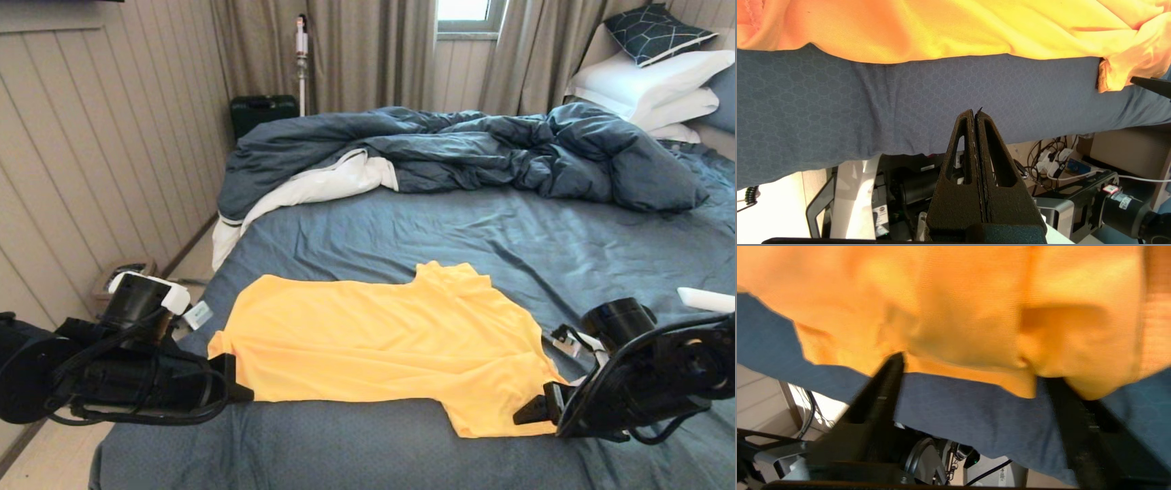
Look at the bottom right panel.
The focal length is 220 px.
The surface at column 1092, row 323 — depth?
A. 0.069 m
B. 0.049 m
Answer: A. 0.069 m
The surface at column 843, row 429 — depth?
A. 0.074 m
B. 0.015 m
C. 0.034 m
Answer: A. 0.074 m
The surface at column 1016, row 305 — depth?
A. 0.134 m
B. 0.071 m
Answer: B. 0.071 m
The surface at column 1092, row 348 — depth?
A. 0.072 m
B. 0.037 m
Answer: A. 0.072 m
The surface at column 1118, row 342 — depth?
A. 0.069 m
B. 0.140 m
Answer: A. 0.069 m
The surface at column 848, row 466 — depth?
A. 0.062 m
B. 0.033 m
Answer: A. 0.062 m
